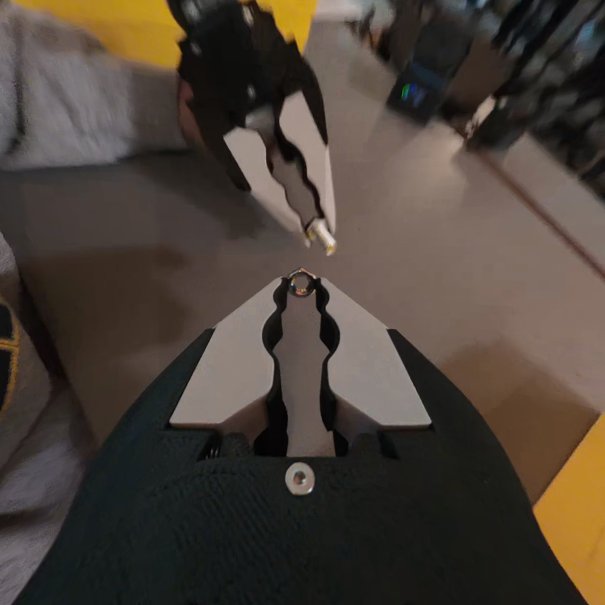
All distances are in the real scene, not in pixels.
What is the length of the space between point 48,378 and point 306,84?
274 mm

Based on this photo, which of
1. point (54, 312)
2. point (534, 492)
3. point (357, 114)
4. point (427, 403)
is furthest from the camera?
point (357, 114)

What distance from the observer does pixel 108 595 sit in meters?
0.037

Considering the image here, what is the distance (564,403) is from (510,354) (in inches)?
2.74

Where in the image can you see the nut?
(301, 285)

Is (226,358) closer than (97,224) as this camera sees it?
Yes

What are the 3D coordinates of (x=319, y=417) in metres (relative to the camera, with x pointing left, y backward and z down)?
(-0.014, -0.205, 0.093)

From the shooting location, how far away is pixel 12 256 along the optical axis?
192 mm

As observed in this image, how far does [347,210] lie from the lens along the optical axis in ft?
0.984

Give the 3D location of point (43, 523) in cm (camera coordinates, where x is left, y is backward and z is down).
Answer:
(18.6, -18.3, 15.9)

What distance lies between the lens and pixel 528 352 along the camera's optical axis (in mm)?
280

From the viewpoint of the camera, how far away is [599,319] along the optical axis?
0.327 meters

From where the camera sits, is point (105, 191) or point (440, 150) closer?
point (105, 191)

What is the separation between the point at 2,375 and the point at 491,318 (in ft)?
1.346

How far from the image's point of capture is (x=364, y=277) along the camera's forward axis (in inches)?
10.59

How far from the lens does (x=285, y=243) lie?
262 mm

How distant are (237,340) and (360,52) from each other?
0.592 m

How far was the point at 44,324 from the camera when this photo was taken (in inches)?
7.33
